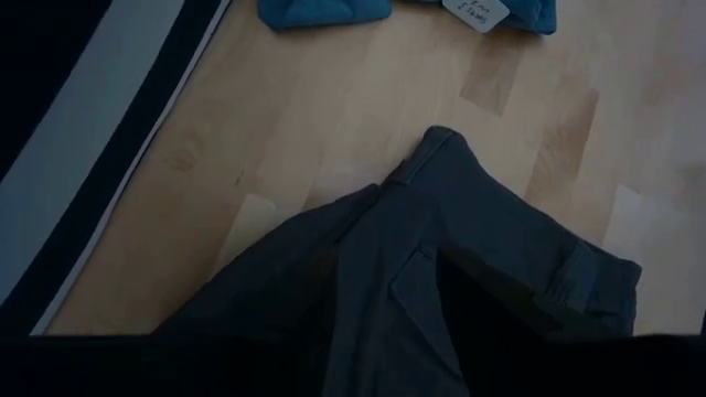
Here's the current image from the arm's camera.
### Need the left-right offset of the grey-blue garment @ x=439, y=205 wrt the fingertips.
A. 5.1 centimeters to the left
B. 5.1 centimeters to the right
B

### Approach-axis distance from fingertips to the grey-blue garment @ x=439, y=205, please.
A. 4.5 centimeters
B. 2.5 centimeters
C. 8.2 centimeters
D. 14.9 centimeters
D

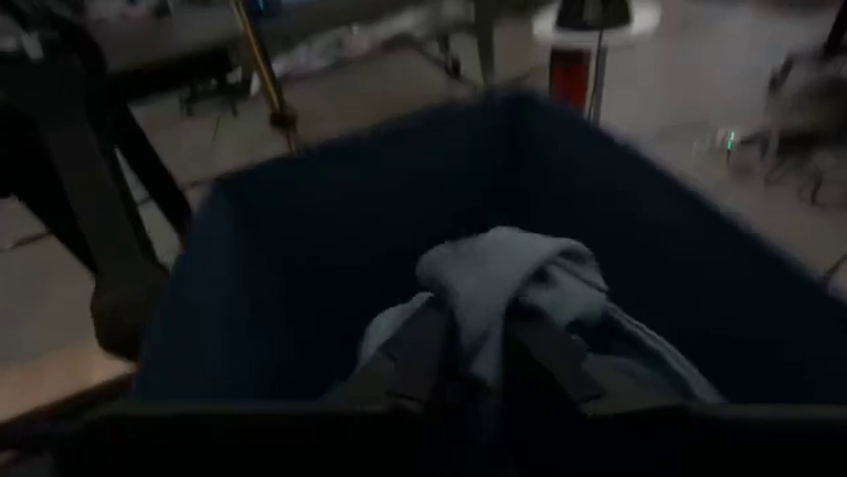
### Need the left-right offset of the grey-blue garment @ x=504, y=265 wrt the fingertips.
0.8 centimeters to the right

